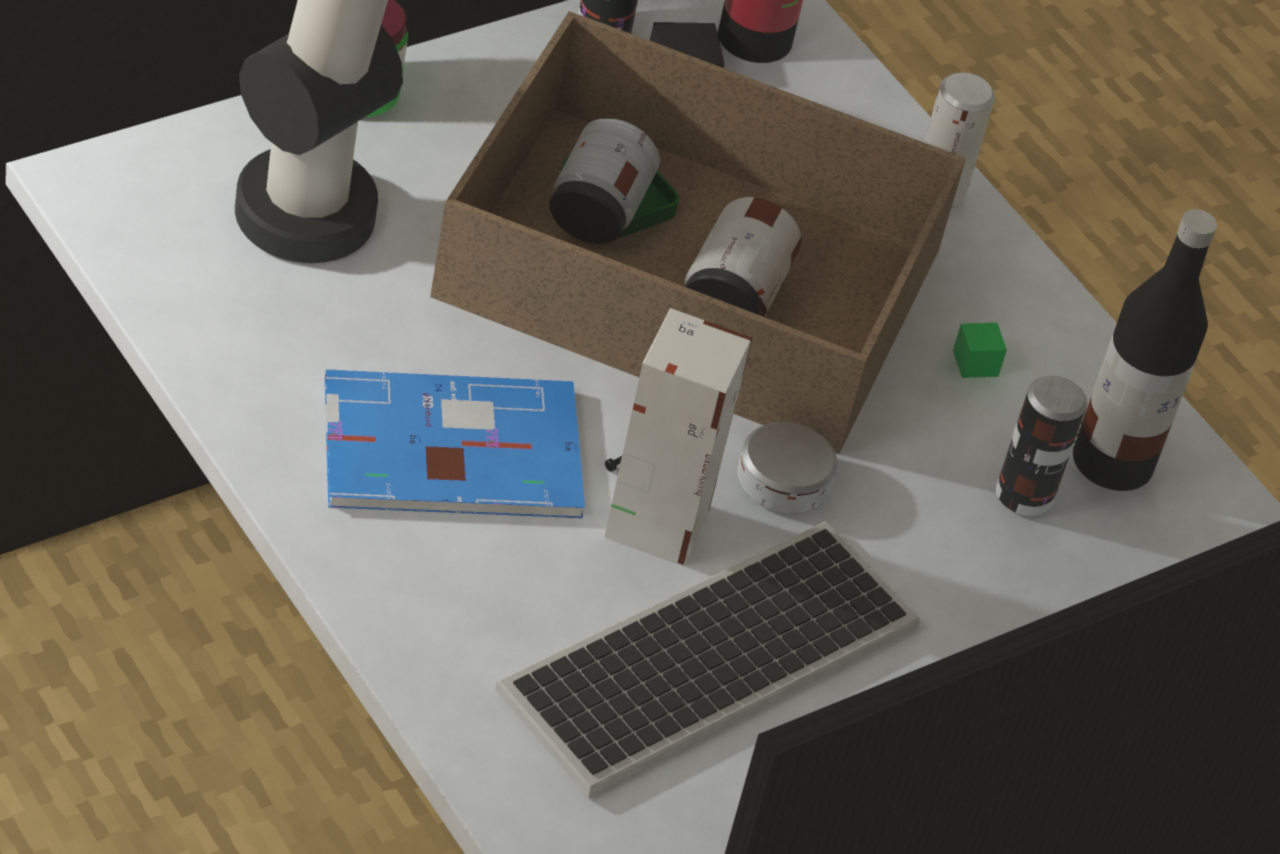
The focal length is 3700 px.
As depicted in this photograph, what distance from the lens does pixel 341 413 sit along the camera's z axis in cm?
323.3

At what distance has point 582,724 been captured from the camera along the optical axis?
303.3cm

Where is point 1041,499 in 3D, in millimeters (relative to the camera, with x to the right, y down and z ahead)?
(355, 64, 3276)

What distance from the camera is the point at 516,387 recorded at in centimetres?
328.7

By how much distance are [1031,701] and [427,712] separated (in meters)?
0.62

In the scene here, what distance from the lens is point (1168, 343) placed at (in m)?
3.20

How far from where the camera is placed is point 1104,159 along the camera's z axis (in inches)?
195.96

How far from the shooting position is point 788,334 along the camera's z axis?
10.622ft

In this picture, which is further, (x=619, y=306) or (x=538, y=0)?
(x=538, y=0)

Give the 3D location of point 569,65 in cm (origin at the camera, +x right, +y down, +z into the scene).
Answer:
(-6.7, -34.4, 352.2)

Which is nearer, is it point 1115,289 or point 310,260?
point 310,260

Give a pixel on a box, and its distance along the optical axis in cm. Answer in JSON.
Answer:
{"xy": [677, 435], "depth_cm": 308.8}

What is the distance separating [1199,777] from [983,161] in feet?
7.07

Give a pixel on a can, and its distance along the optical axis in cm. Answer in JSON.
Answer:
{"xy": [787, 467], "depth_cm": 324.3}

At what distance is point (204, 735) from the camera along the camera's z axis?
13.392 feet

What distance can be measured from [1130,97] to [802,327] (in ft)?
5.84

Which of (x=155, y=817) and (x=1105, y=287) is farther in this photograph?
(x=1105, y=287)

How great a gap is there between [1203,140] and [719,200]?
5.519 ft

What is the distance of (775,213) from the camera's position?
3395 millimetres
